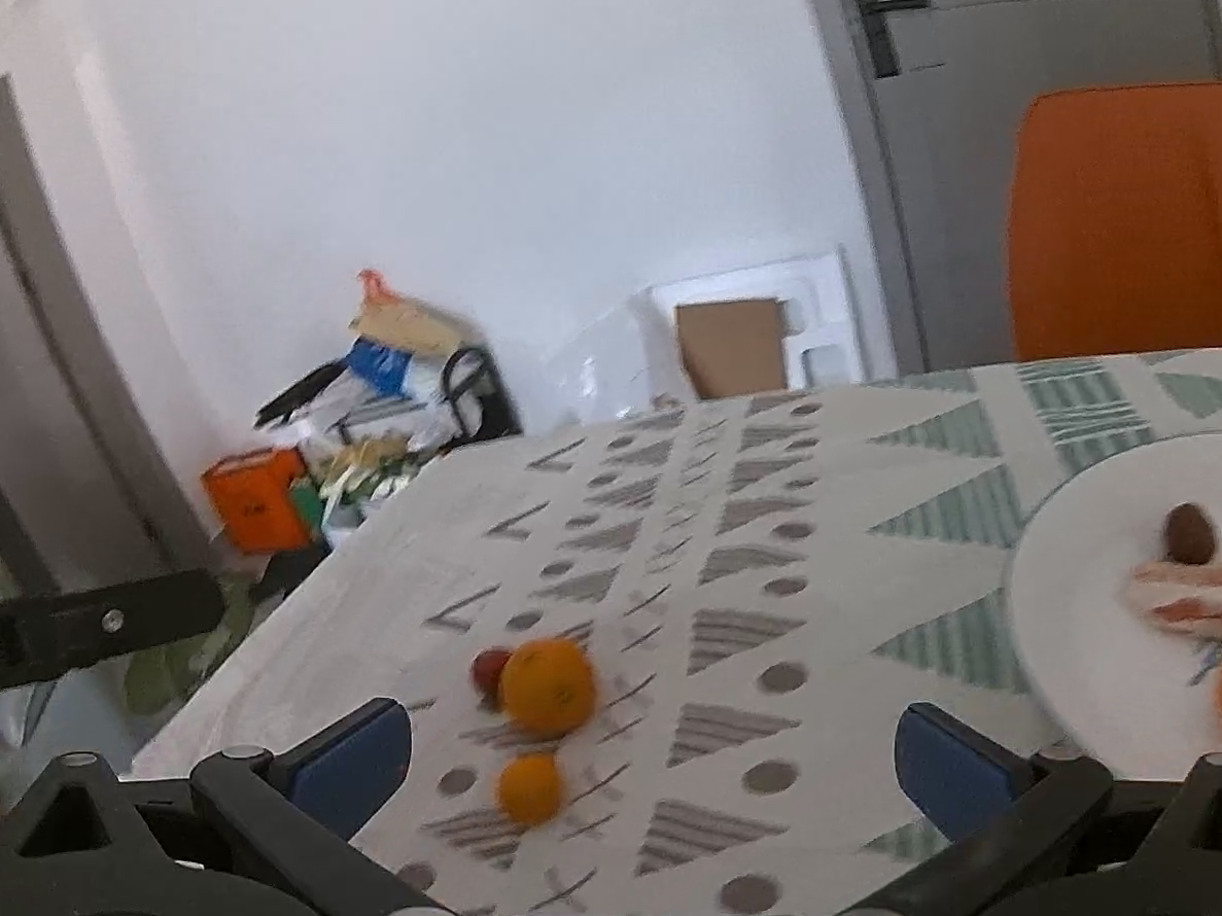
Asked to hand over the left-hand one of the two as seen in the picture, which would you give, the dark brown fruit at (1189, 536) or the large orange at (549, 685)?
The large orange.
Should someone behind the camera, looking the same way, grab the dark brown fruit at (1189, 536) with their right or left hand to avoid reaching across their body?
Right.
